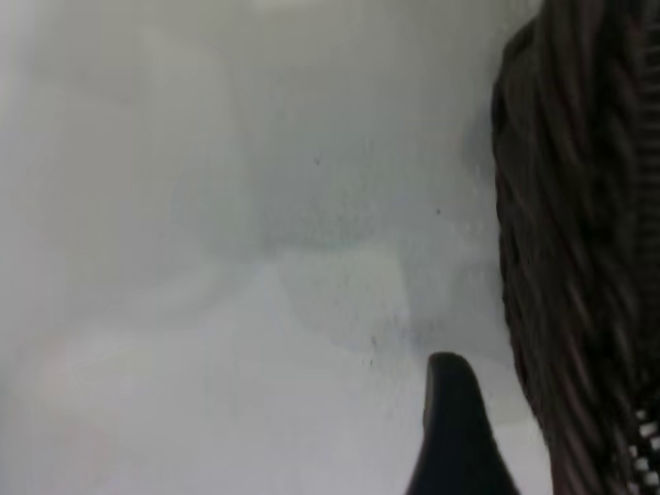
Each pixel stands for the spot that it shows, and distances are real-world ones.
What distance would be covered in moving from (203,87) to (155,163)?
0.092 feet

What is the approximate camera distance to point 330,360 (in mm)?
238

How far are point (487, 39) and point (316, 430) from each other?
0.512ft

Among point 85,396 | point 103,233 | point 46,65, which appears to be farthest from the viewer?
point 85,396

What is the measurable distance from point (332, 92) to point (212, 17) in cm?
4.2

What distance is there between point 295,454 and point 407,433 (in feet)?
0.15

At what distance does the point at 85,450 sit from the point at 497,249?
0.548 feet

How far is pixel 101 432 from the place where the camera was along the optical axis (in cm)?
22.9

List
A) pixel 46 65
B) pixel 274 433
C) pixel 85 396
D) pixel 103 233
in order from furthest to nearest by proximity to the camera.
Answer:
pixel 274 433
pixel 85 396
pixel 103 233
pixel 46 65

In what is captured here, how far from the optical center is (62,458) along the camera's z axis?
0.23m

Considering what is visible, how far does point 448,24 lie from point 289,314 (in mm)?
110

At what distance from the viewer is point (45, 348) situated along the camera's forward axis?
21.2 centimetres

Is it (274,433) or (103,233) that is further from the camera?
(274,433)

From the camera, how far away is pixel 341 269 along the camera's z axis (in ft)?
0.73

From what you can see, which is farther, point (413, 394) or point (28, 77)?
point (413, 394)

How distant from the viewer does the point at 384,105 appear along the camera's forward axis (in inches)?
8.04

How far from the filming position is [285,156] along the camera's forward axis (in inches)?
8.03

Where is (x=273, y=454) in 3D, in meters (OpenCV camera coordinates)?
(-0.025, 0.078, 0.250)

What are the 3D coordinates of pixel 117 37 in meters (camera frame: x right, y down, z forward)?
(-0.062, -0.062, 0.181)

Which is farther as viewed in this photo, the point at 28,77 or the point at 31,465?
the point at 31,465

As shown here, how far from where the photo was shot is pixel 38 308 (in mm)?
207

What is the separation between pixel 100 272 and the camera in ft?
0.68

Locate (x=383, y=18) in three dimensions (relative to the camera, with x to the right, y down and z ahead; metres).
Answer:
(0.014, -0.072, 0.194)
